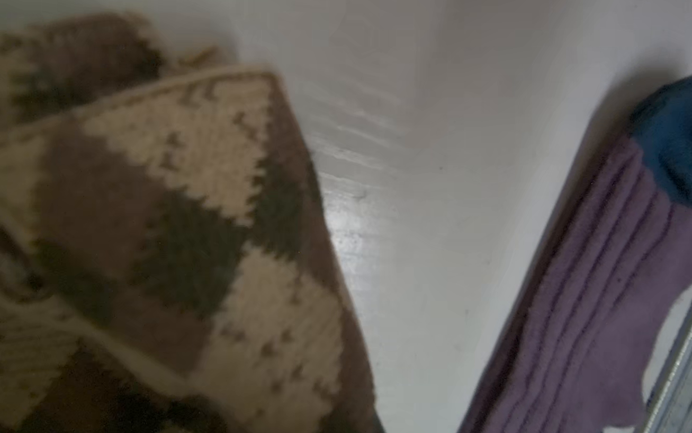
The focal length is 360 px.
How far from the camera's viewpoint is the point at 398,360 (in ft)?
0.414

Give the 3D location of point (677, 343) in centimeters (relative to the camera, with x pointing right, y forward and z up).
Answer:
(18.2, 22.0, -6.4)

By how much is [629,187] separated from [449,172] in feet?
0.240

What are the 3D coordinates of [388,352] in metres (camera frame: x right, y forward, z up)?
(0.013, 0.123, -0.042)

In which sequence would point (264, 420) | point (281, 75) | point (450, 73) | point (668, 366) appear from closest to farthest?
point (264, 420)
point (281, 75)
point (450, 73)
point (668, 366)

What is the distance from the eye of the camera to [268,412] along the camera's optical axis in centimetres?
6.1

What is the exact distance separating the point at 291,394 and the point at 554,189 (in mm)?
119

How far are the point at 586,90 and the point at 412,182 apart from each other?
7.4 cm

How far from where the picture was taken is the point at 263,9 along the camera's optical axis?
76 millimetres

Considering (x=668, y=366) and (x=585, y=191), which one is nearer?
(x=585, y=191)

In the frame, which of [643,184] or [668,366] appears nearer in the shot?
[643,184]

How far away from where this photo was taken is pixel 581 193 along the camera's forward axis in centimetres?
14.3

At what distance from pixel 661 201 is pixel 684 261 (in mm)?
34

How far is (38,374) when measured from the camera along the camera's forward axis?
0.068 m

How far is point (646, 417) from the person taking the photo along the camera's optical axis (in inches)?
8.97

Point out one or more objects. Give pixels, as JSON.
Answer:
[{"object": "argyle sock", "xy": [161, 235]}]

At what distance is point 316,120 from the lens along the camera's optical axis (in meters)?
0.089

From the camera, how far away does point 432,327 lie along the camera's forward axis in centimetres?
12.9
